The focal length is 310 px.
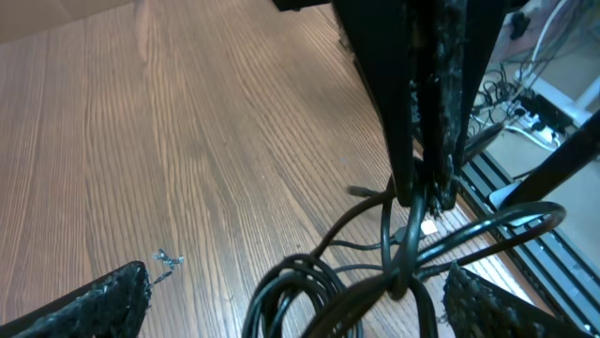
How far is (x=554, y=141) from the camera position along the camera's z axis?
1353 millimetres

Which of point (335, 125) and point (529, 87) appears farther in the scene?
point (529, 87)

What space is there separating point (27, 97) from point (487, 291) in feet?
2.660

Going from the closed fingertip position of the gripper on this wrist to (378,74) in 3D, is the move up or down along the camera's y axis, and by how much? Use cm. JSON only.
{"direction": "up", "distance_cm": 6.0}

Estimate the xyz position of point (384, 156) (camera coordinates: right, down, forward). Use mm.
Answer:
(120, -19, 436)

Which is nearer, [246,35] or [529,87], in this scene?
[246,35]

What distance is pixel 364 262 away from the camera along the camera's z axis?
0.363 metres

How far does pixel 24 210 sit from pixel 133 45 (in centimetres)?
38.4

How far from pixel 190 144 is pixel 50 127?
288 millimetres

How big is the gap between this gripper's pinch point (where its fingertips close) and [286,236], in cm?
30.1

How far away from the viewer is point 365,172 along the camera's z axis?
1.397ft

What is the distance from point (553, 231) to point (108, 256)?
21.64 inches

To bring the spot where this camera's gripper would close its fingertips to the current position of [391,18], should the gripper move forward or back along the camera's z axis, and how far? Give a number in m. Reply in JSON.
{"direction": "back", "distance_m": 0.017}

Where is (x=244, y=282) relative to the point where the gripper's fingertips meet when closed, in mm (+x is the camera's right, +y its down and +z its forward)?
(-68, 102, 272)

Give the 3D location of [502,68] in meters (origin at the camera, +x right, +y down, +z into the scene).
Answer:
(0.972, -0.490, 1.460)

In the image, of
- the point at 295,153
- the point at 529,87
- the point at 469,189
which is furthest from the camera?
the point at 529,87

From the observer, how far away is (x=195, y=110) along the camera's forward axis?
0.527m

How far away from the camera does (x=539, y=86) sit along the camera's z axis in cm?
149.9

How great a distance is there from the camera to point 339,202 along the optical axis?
0.406 m

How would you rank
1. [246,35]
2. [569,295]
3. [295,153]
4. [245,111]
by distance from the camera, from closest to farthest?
[569,295] → [295,153] → [245,111] → [246,35]

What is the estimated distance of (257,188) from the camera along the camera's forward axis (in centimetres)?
43.2

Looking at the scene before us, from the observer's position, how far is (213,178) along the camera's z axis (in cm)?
44.9

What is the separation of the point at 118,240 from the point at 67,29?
0.605 m

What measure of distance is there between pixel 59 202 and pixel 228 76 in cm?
33.8

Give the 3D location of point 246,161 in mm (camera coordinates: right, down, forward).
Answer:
(-82, -11, 458)

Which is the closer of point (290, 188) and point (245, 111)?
point (290, 188)

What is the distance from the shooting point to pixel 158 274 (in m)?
0.384
